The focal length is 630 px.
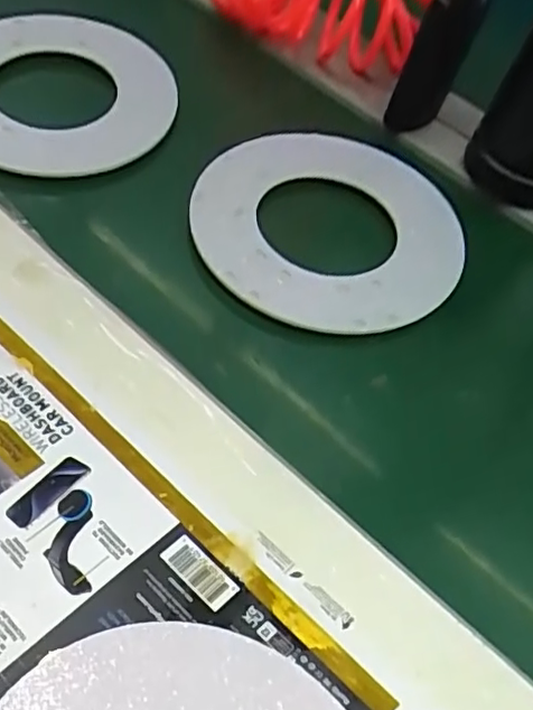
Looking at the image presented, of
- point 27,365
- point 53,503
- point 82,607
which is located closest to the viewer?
point 82,607

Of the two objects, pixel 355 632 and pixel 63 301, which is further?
pixel 63 301

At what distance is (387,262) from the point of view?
497 millimetres

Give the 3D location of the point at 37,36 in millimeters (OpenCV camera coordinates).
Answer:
(-206, -263, 615)

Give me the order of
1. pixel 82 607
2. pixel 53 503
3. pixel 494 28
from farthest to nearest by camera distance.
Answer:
pixel 494 28 → pixel 53 503 → pixel 82 607

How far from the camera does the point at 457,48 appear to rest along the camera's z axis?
0.58 metres

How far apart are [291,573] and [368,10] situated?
0.48 m

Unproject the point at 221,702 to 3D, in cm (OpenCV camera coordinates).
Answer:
(-1.8, 16.1, 26.3)

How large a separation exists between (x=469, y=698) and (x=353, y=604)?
7.1 centimetres

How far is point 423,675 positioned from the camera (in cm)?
30.9

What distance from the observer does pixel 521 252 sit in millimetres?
546

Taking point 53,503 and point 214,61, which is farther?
point 214,61

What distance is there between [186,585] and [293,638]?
0.203ft

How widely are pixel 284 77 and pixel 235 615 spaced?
46.2 cm

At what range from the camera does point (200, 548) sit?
327mm

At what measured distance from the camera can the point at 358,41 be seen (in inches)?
25.18

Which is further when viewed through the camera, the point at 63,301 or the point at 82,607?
the point at 63,301

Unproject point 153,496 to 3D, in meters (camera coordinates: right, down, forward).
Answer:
(-0.061, 0.079, 0.336)

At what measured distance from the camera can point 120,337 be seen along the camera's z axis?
15.63 inches

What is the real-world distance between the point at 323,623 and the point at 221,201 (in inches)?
12.11

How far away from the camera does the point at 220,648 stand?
0.901 feet

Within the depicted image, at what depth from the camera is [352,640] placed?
31.2 cm

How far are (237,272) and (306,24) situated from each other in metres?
0.28
